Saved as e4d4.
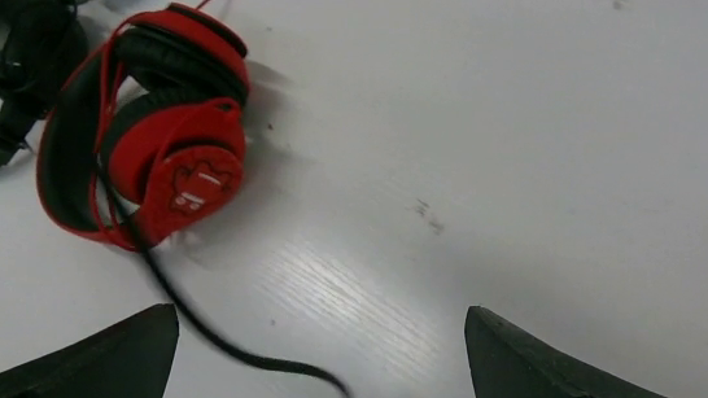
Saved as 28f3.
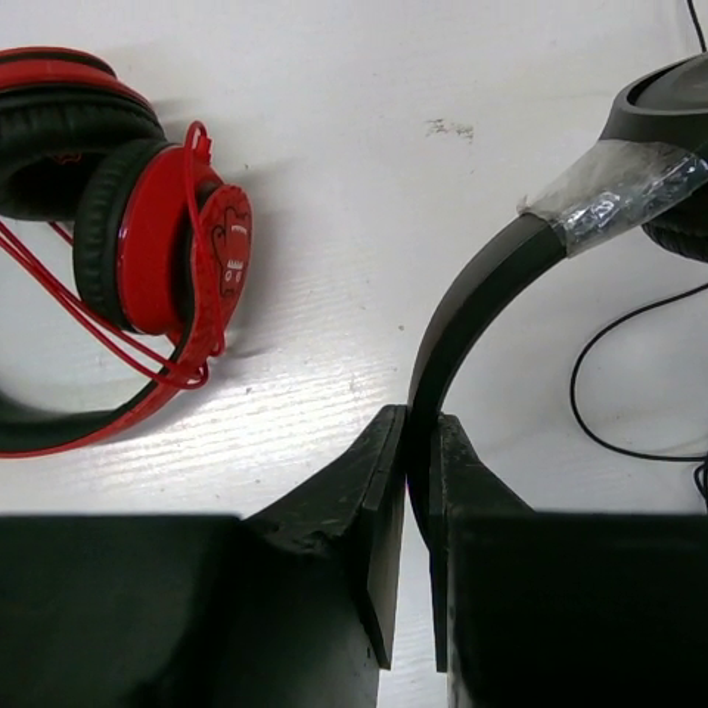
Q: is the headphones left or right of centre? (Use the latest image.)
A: left
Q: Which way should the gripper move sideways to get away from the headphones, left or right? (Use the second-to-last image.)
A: right
